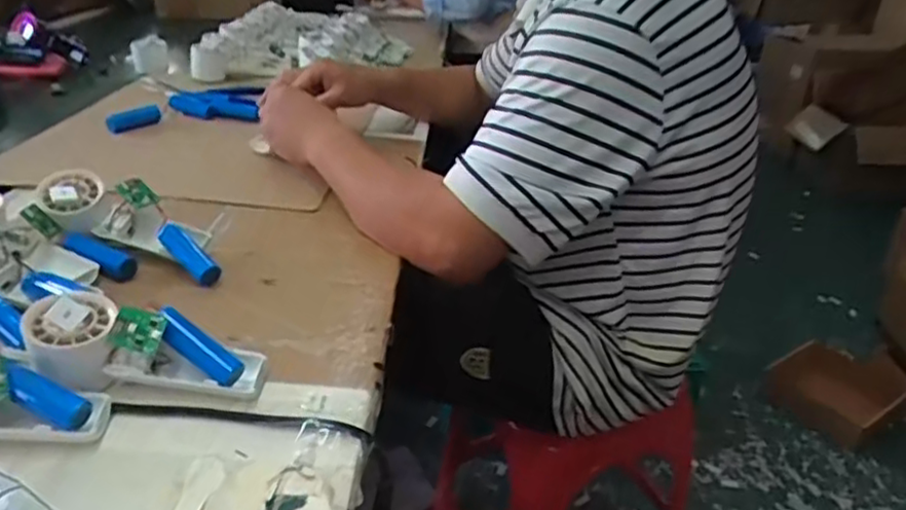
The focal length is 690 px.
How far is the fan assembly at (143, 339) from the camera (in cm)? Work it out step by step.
Endpoints: (23, 341), (265, 355)
True span ≈ 16.9 cm
Apparent span = √((265 - 23)² + (355 - 341)²) = 242 px
Distance = focal length · true span / apparent span = 690 · 16.9 / 242 = 48.2 cm
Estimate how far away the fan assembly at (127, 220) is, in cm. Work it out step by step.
Endpoints: (36, 194), (221, 268)
True span ≈ 18.6 cm
Apparent span = √((221 - 36)² + (268 - 194)²) = 199 px
Distance = focal length · true span / apparent span = 690 · 18.6 / 199 = 64.5 cm
